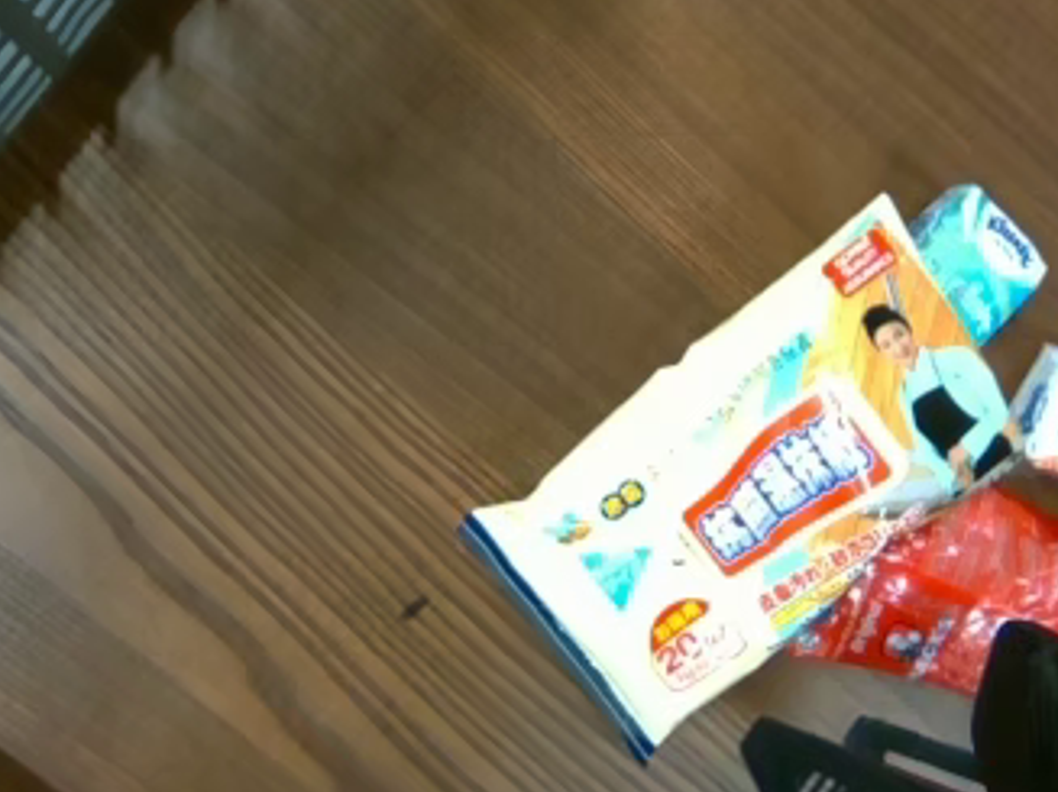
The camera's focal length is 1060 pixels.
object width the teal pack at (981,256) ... 0.040 m
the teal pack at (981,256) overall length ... 0.056 m
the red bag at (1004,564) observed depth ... 0.438 m
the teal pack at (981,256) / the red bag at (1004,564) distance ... 0.130 m
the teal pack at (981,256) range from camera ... 0.442 m
